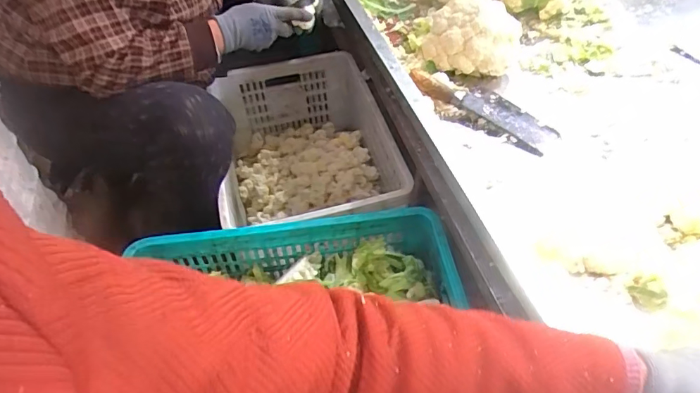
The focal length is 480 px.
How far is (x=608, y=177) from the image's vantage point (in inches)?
29.16

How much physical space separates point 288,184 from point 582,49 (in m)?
0.693

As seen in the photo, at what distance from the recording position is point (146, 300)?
0.220 meters

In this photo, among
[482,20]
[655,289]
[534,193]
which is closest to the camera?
[655,289]

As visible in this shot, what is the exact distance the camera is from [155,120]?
28.40 inches

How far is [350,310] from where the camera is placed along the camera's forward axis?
1.081 ft

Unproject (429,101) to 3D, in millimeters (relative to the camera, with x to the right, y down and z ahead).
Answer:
(139, -166, 834)

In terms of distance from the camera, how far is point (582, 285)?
60.1 cm

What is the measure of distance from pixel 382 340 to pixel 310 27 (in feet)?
2.379

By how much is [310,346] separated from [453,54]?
73.9 cm

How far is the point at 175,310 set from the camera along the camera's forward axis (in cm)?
22.7

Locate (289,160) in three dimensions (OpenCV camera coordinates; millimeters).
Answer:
(-146, -86, 1182)

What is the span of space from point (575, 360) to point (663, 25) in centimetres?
106.3

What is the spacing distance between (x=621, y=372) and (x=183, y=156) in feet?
2.022

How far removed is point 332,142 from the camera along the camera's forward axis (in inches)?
45.51

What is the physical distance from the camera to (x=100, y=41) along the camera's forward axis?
752mm

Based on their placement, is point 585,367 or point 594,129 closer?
point 585,367

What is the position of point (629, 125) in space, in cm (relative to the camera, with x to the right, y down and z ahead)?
(49.1, -12.4, 82.8)

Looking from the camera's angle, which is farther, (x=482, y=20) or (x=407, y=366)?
(x=482, y=20)

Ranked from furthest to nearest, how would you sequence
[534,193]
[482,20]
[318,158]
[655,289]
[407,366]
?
[318,158]
[482,20]
[534,193]
[655,289]
[407,366]

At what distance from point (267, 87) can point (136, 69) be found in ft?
1.449

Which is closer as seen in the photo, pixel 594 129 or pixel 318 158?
pixel 594 129

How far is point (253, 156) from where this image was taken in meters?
1.253
